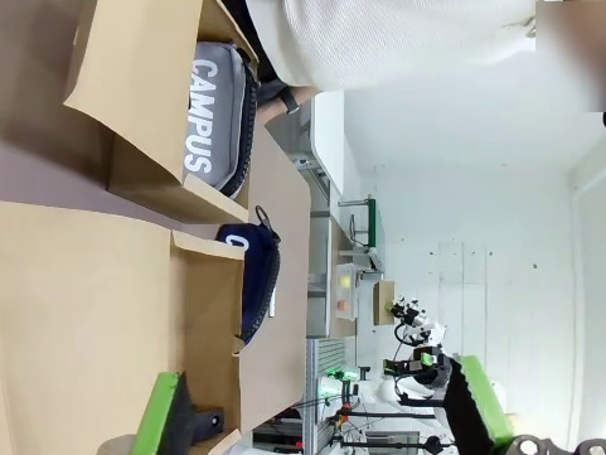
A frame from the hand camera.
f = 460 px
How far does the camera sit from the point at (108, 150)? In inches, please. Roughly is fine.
17
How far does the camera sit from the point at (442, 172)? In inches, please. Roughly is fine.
143
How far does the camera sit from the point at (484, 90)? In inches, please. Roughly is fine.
101
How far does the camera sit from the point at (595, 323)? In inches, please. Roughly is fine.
113
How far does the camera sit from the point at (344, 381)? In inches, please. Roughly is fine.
85
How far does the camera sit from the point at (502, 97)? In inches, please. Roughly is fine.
103
